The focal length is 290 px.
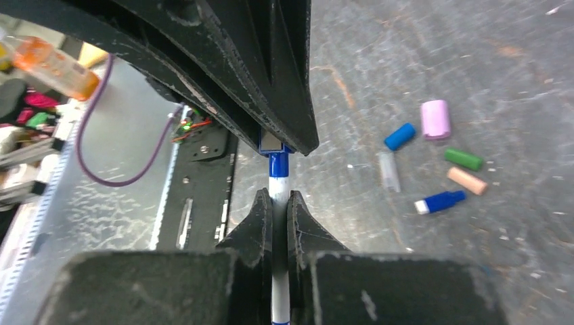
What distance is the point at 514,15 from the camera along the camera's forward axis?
31.3 cm

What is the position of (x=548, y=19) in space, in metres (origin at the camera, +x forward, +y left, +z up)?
(0.295, -0.266, 0.145)

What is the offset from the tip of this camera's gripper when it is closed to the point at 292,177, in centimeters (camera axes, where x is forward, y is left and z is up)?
(20.9, -1.0, -0.1)

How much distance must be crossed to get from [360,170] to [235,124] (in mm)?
229

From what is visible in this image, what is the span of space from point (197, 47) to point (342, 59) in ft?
1.15

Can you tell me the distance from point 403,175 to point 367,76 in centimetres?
14.3

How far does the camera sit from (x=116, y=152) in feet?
1.84

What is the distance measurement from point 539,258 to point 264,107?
0.25m

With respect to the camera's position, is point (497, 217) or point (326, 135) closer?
point (497, 217)

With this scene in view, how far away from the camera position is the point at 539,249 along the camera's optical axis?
22.6cm

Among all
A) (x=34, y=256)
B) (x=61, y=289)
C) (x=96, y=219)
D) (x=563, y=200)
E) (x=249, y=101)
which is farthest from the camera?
(x=34, y=256)

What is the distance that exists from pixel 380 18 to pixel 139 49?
0.39 metres

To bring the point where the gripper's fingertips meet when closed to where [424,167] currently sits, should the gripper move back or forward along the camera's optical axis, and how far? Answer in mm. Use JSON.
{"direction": "forward", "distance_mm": 142}

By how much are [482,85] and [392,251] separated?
0.633 feet

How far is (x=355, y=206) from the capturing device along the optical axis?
308mm

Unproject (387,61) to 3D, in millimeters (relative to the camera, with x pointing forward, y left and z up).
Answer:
(365, -128, 128)

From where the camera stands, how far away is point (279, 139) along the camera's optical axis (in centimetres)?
12.4

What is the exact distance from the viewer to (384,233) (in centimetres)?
28.4

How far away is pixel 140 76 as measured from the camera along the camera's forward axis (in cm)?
64.2

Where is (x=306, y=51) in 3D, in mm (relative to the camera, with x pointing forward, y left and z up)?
(120, -9, 46)

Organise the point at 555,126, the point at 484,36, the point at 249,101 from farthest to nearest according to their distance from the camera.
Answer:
the point at 484,36
the point at 555,126
the point at 249,101

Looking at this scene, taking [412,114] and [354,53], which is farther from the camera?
[354,53]

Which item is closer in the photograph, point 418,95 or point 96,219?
point 418,95

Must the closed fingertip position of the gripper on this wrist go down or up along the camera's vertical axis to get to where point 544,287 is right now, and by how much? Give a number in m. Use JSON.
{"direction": "down", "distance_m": 0.076}

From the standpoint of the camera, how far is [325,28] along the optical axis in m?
0.44

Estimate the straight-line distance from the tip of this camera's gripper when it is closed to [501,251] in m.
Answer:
0.20

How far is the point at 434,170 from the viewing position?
11.24 inches
